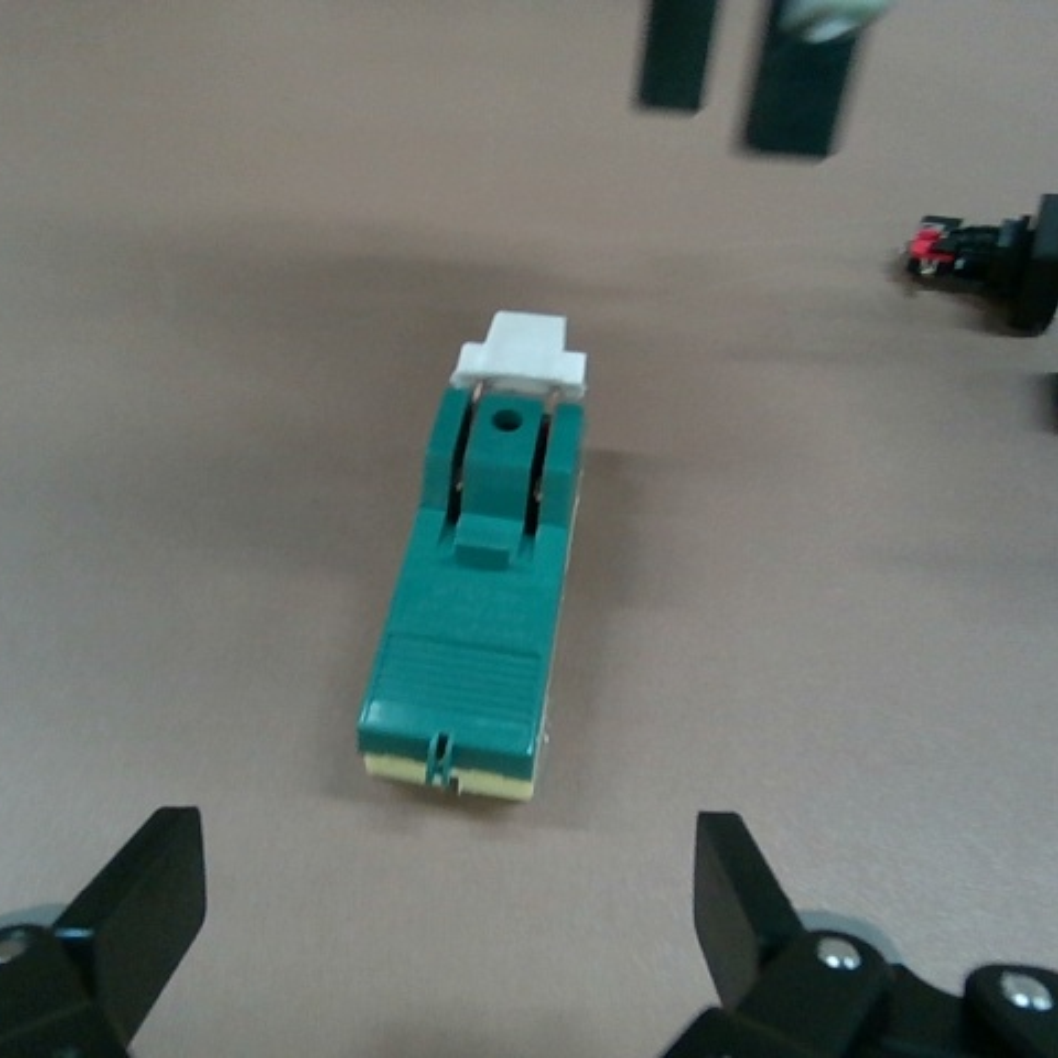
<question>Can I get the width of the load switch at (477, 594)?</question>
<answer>4.3 centimeters</answer>
